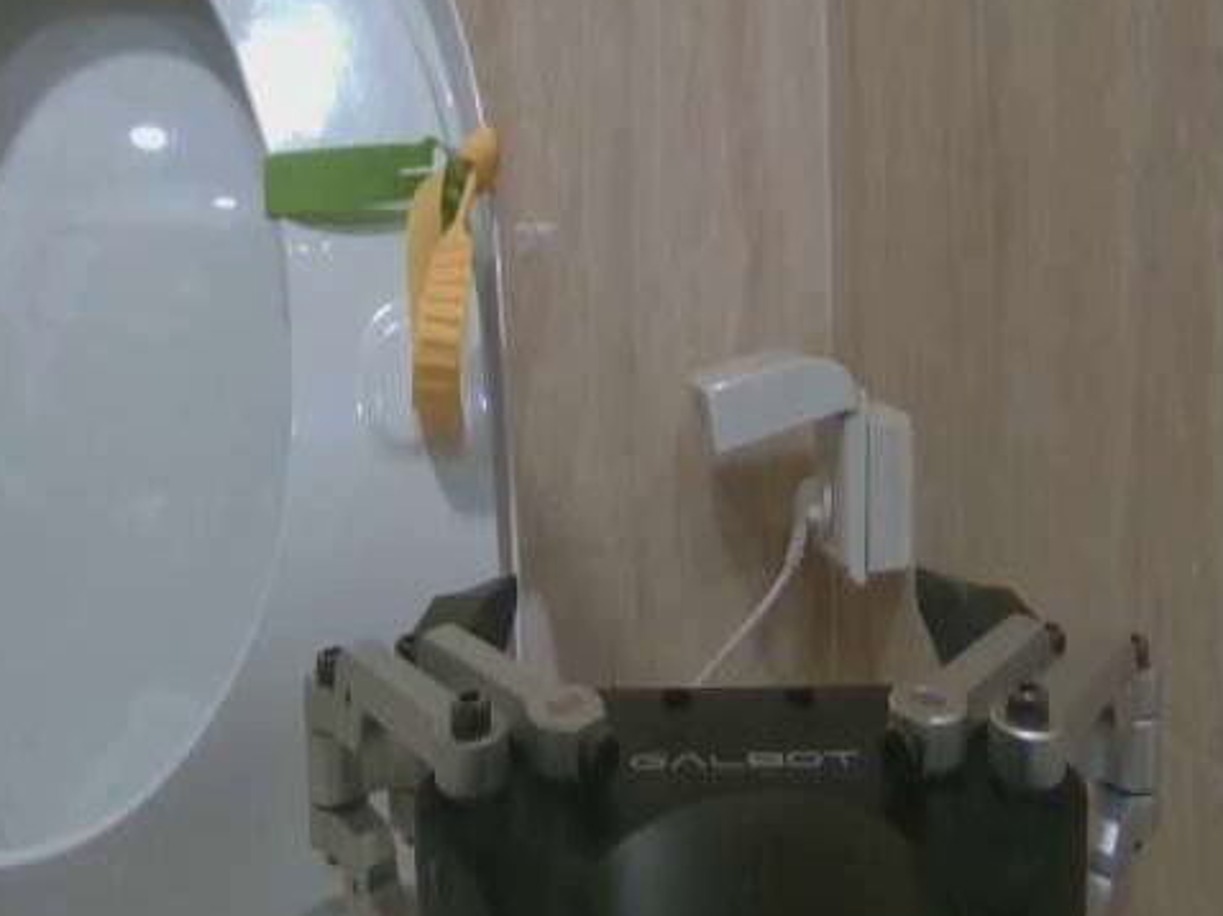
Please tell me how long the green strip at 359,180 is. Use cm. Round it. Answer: Somewhere around 7 centimetres.
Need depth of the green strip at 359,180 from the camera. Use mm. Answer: 342 millimetres.
